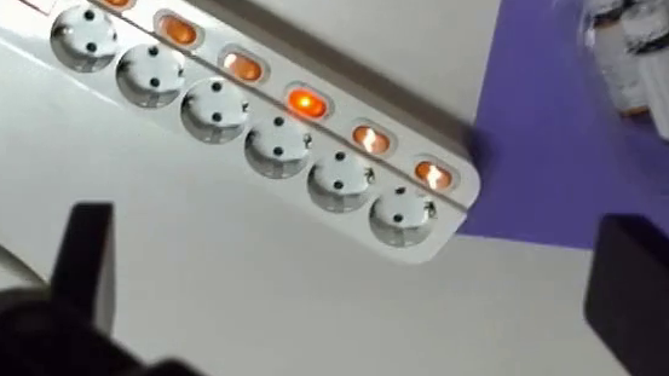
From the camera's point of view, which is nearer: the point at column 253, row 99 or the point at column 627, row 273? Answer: The point at column 627, row 273.
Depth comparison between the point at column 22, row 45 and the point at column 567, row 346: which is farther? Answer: The point at column 567, row 346.
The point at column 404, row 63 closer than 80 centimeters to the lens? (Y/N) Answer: Y.
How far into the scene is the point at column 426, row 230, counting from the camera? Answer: 54.4 centimeters.
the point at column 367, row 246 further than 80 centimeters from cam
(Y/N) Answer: N.
